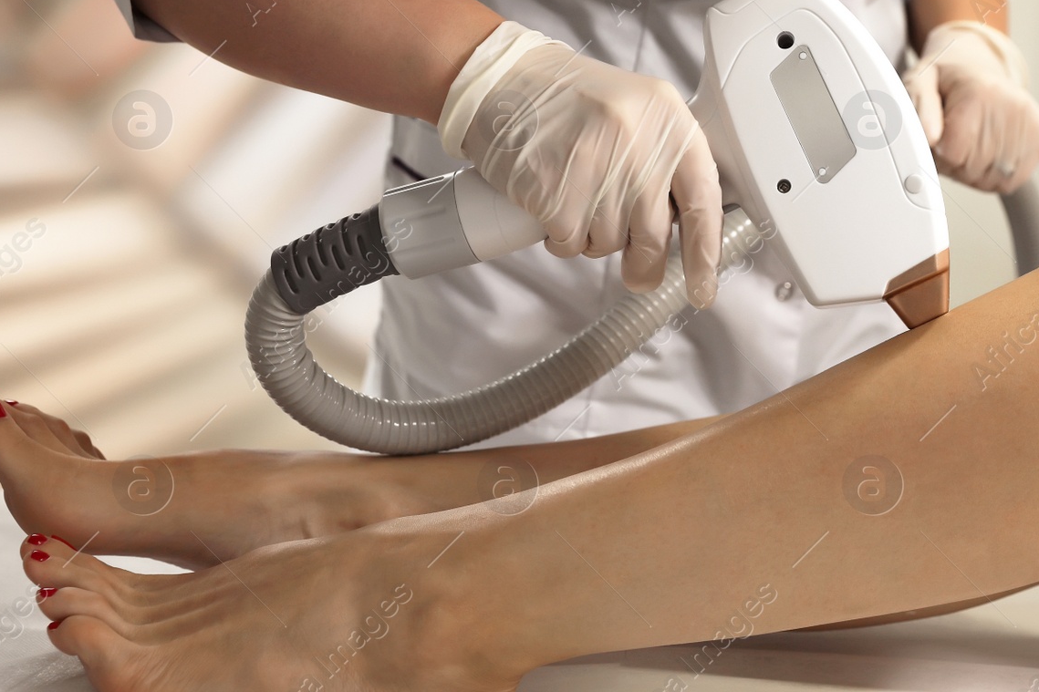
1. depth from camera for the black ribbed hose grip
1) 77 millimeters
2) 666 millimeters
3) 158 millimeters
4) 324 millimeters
2
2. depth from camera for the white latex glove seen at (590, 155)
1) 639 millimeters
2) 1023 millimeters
1
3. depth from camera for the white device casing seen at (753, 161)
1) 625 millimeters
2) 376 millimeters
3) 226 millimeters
1
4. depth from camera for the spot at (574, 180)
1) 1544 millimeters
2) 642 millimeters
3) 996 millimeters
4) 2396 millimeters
2
